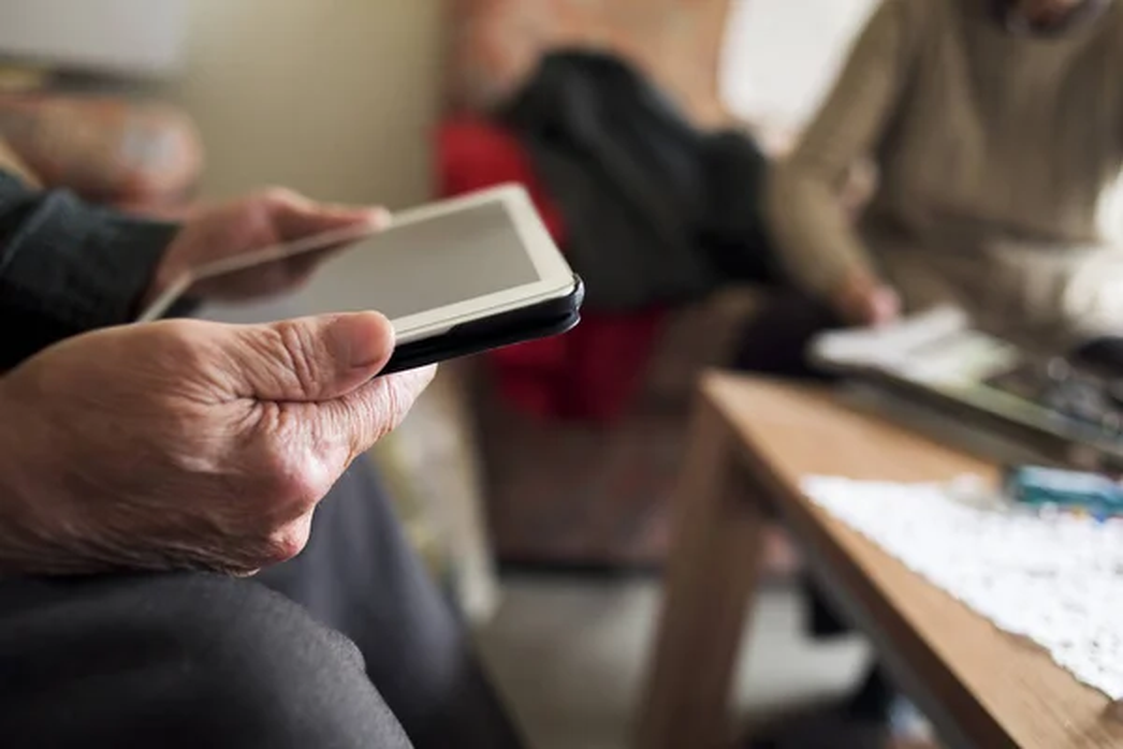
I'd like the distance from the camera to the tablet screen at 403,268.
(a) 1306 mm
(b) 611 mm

b

